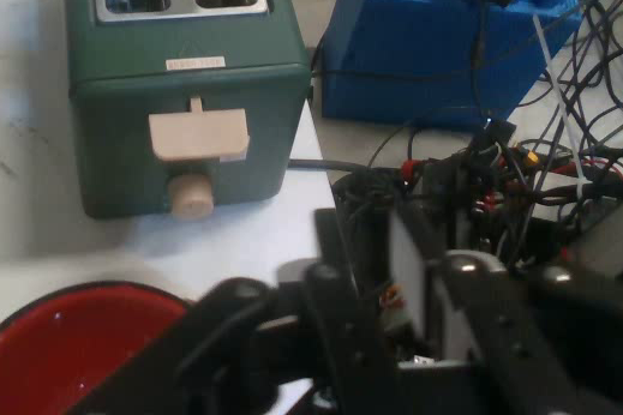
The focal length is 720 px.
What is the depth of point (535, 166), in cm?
75.7
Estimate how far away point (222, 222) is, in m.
0.501
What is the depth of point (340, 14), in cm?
112.7
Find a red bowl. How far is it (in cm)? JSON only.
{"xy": [57, 348], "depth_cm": 40.6}
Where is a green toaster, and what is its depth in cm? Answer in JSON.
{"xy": [187, 91], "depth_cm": 37.3}
